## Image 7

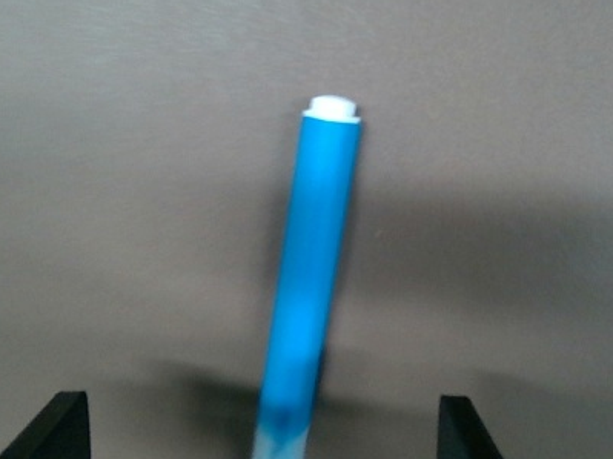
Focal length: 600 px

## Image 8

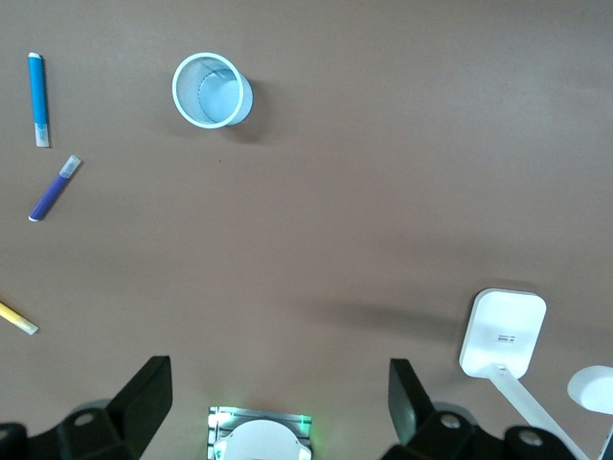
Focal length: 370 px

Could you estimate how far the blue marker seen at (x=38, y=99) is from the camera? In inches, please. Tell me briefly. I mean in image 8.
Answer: Depth: 21.7 inches.
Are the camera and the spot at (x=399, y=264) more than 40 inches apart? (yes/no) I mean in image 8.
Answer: no
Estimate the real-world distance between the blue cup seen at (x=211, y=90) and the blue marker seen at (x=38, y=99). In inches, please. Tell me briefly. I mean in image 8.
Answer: Roughly 10.2 inches in a straight line.
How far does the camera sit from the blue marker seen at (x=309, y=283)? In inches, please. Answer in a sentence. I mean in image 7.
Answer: It's roughly 6.6 inches from the lens.
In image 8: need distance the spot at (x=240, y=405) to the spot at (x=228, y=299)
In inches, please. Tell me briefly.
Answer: Best guess: 8.7 inches.
